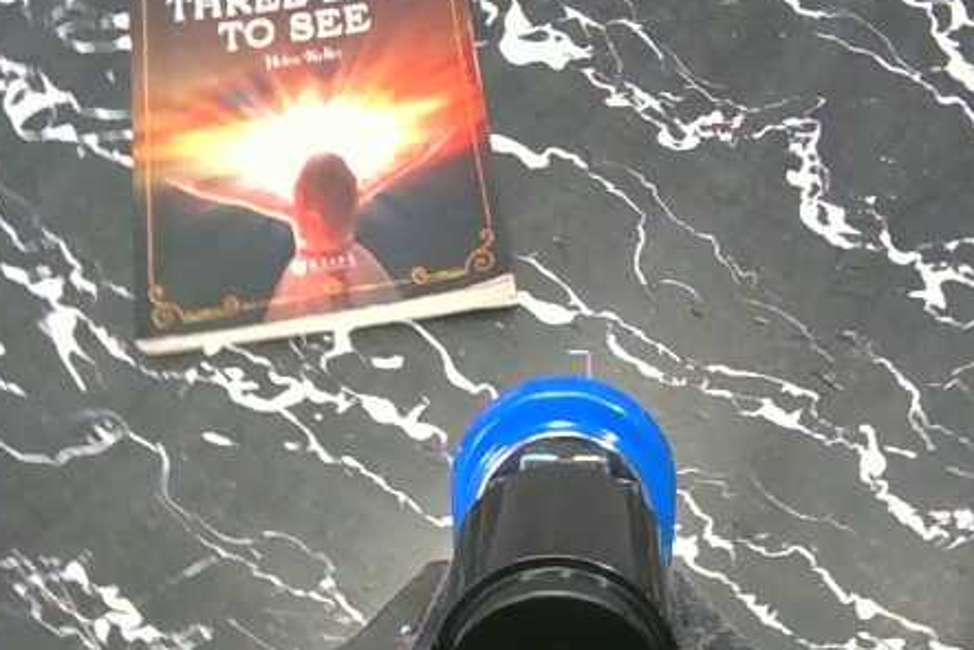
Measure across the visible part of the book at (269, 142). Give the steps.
Actual span ≈ 14.4 cm
Endpoints: (135, 144), (487, 139)
Span in pixels = √((487 − 135)² + (144 − 139)²) = 352 px
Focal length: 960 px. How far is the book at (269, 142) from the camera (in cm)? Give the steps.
Distance from the camera = focal length × actual span / span in pixels = 960 × 14.4 / 352 = 39.3 cm
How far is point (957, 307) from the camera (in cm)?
38.7
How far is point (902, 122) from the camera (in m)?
0.415
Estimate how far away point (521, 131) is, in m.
0.404
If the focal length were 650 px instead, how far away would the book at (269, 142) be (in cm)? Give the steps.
Distance from the camera = focal length × actual span / span in pixels = 650 × 14.4 / 352 = 26.6 cm
